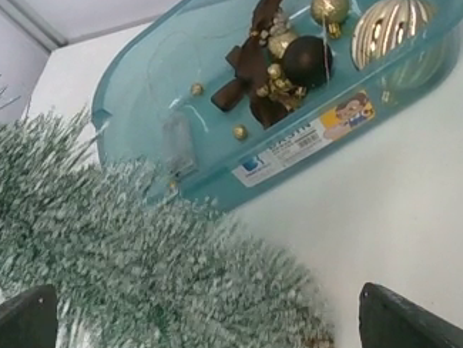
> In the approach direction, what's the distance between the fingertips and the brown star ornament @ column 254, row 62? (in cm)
About 40 centimetres.
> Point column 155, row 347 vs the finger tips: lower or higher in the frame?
Lower.
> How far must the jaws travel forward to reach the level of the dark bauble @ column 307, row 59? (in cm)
About 37 centimetres.
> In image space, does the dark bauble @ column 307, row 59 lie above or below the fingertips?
Above.
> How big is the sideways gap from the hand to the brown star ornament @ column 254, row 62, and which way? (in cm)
5 centimetres right.
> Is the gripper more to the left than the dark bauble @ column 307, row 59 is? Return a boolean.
True
